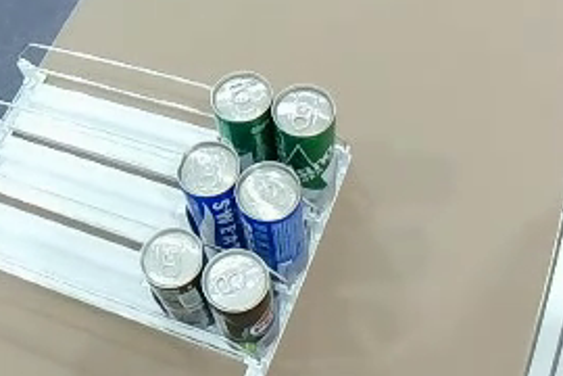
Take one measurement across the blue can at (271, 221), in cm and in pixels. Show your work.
Real size ≈ 5.0 cm
Endpoints: (242, 225), (304, 217)
Size in pixels = √((304 - 242)² + (225 - 217)²) = 63 px
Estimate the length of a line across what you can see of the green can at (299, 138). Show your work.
Real size ≈ 4.7 cm
Endpoints: (278, 138), (334, 138)
Size in pixels = 334 - 278 = 56 px
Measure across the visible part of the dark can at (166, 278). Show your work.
Real size ≈ 4.2 cm
Endpoints: (147, 281), (201, 275)
Size in pixels = √((201 - 147)² + (281 - 275)²) = 54 px
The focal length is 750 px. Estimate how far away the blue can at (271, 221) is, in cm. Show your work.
Distance = focal length · real size / size in pixels = 750 · 5.0 / 63 = 59.5 cm
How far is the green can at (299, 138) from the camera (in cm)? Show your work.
Distance = focal length · real size / size in pixels = 750 · 4.7 / 56 = 62.9 cm
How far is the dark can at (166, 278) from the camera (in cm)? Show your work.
Distance = focal length · real size / size in pixels = 750 · 4.2 / 54 = 58.3 cm
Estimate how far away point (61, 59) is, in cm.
83.7
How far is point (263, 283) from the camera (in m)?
0.57
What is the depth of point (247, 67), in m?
0.79
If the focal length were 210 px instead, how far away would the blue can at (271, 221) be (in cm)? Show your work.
Distance = focal length · real size / size in pixels = 210 · 5.0 / 63 = 16.7 cm
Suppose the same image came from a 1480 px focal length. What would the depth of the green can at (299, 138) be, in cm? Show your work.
Distance = focal length · real size / size in pixels = 1480 · 4.7 / 56 = 124.2 cm
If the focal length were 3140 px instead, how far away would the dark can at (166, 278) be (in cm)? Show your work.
Distance = focal length · real size / size in pixels = 3140 · 4.2 / 54 = 244.2 cm
